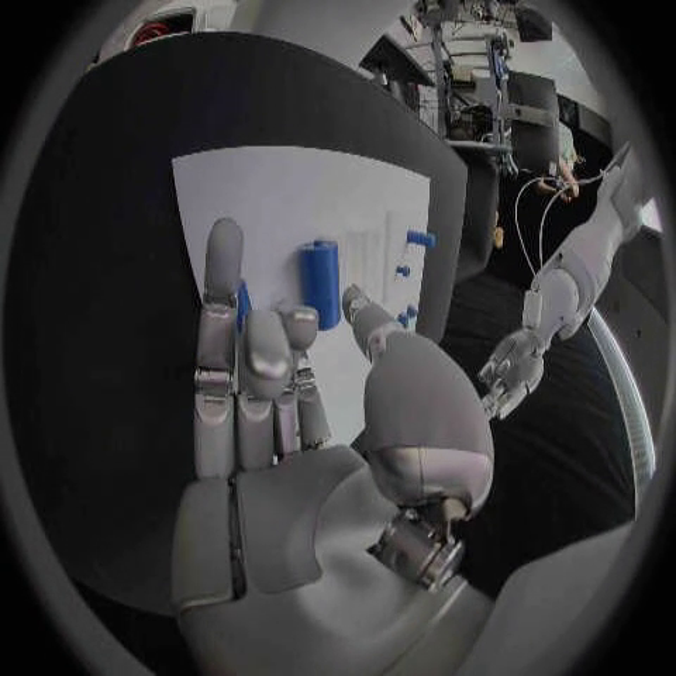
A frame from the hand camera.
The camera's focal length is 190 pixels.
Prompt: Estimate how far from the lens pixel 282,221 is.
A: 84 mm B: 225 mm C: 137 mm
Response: C: 137 mm

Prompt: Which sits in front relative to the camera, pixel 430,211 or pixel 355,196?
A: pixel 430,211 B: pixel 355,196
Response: B: pixel 355,196

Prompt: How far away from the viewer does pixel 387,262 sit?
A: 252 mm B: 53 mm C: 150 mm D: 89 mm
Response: A: 252 mm

